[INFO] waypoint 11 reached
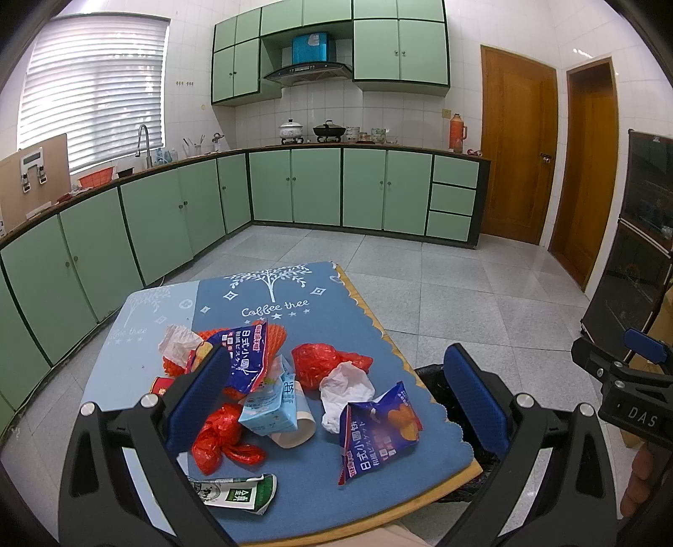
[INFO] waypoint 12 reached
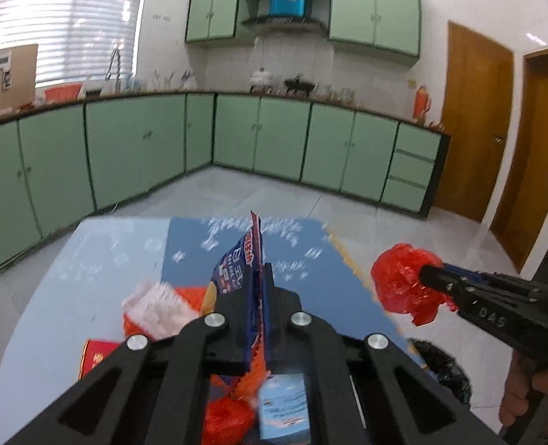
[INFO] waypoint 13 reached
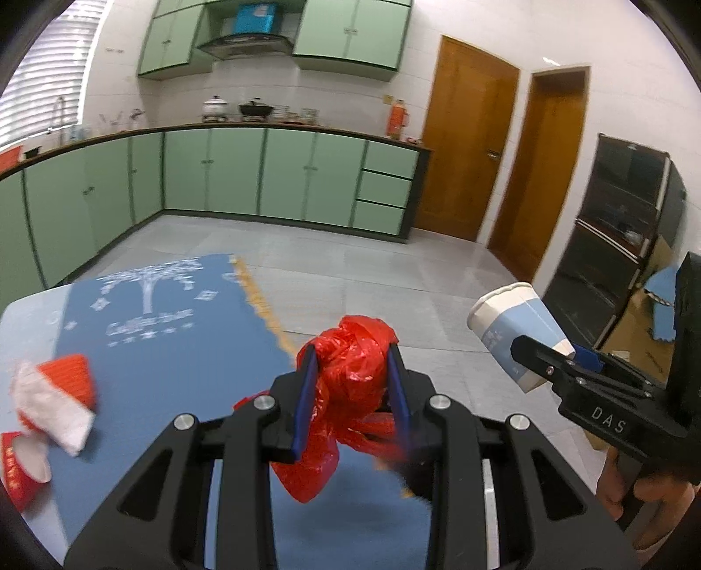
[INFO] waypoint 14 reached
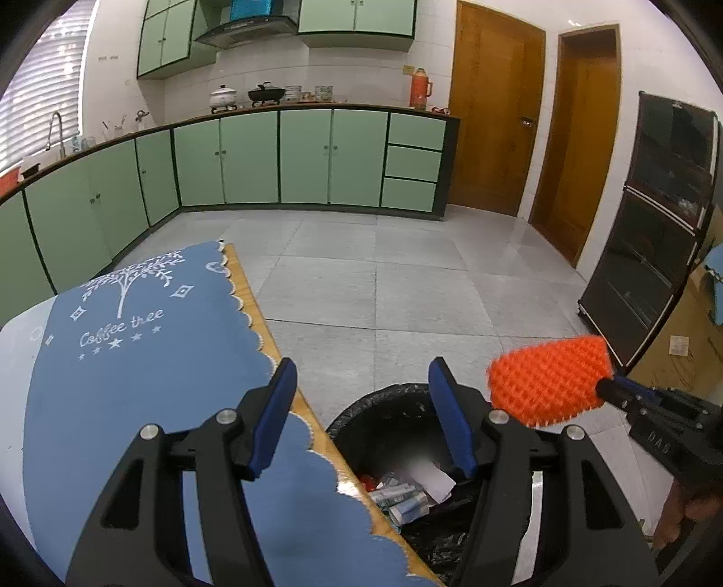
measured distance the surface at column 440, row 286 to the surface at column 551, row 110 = 82.0 in
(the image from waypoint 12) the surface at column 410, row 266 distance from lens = 7.4 in
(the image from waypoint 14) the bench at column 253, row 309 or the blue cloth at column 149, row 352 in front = The blue cloth
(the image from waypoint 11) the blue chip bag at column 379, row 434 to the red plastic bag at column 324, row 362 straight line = 4.4 in
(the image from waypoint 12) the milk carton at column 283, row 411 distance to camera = 6.0 in
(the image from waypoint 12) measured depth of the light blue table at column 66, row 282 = 11.1 in
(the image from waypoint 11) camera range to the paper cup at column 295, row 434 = 9.4 in
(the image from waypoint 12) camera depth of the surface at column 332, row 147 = 76.4 in
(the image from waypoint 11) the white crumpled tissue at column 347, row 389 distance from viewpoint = 11.5 in
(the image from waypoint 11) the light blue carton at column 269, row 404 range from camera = 9.1 in
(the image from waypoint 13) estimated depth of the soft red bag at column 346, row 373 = 4.2 in
